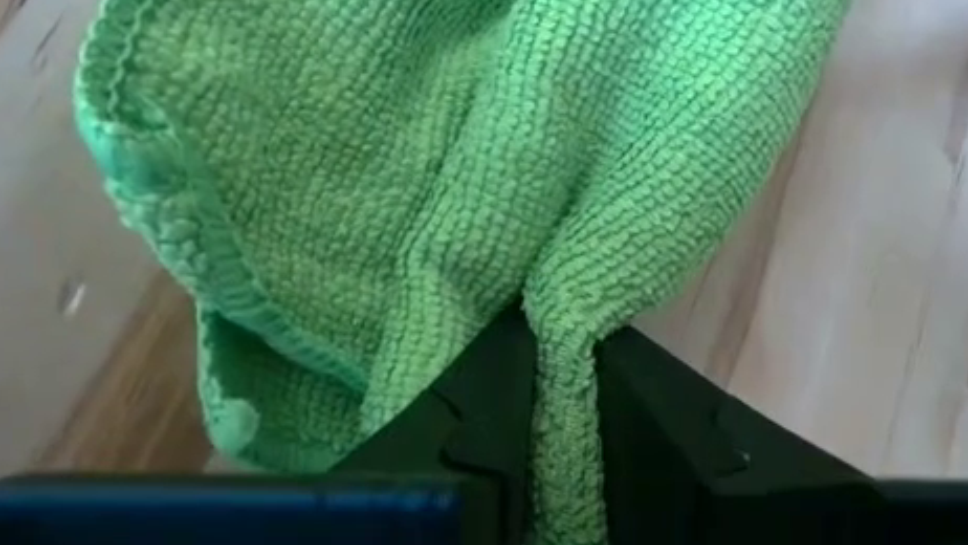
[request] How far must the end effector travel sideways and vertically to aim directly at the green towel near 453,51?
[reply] left: 0.7 in; up: 1.8 in
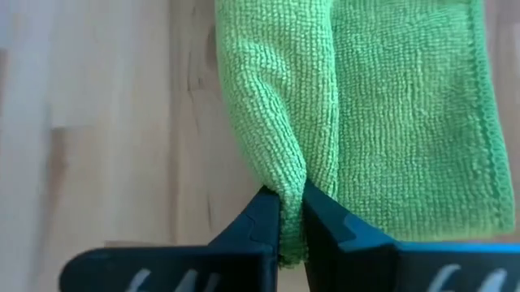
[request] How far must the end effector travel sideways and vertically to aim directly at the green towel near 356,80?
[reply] right: 1.2 in; up: 1.7 in
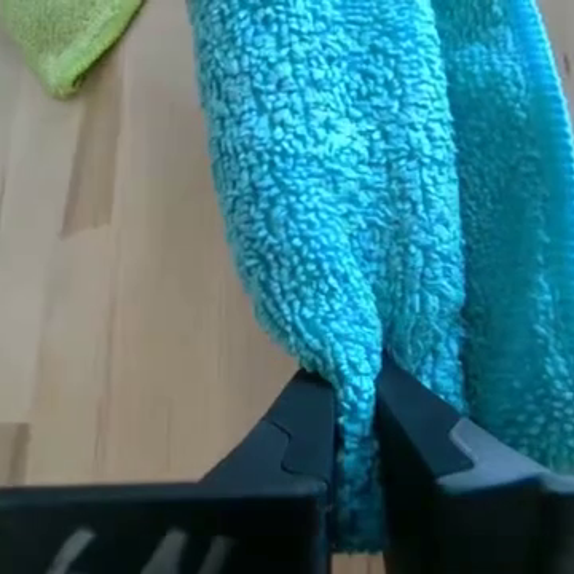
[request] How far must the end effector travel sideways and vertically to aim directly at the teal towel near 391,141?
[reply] right: 0.4 in; up: 1.8 in
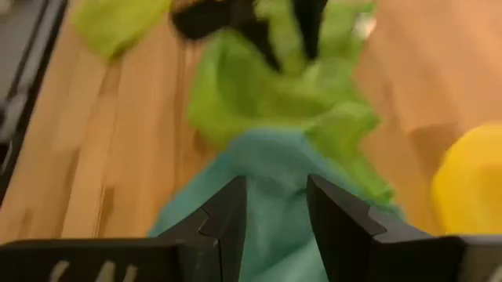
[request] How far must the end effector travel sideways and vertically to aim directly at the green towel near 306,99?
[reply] right: 1.5 in; up: 0.3 in
